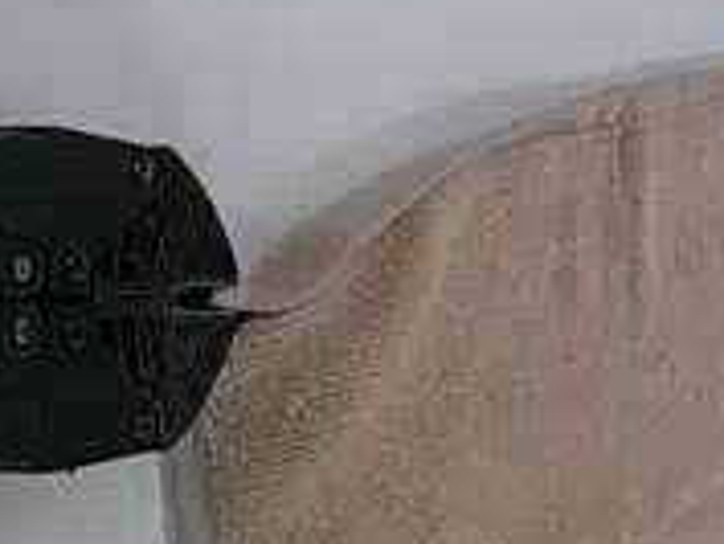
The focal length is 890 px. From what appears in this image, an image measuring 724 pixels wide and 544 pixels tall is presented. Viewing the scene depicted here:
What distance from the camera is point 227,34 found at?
0.735 ft

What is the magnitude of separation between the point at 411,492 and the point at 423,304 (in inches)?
2.26

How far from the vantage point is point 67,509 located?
0.22 meters

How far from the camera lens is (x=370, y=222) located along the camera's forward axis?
247mm

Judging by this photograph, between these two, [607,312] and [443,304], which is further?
[607,312]

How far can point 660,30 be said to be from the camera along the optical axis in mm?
328

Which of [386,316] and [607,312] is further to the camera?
[607,312]

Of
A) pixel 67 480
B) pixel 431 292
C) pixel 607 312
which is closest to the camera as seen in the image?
pixel 67 480

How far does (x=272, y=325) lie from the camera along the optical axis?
23.3cm

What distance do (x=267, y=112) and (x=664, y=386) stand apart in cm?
20.7

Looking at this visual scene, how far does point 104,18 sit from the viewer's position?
0.21m

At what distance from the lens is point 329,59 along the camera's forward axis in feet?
0.80

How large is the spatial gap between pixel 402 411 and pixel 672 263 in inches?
5.72

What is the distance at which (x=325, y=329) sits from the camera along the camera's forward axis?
0.798 feet

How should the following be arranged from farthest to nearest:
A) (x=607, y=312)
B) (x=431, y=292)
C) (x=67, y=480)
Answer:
(x=607, y=312), (x=431, y=292), (x=67, y=480)

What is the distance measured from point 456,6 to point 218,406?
0.13m

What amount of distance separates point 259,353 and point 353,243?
0.126 ft

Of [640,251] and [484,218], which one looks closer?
[484,218]

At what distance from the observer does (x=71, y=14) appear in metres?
0.20

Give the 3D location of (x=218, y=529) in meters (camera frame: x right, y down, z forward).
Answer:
(-0.035, 0.065, 0.231)

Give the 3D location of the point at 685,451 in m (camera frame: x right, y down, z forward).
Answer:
(0.141, 0.079, 0.368)

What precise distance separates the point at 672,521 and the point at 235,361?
0.23 m

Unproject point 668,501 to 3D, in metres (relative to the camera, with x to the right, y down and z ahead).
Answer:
(0.132, 0.099, 0.363)
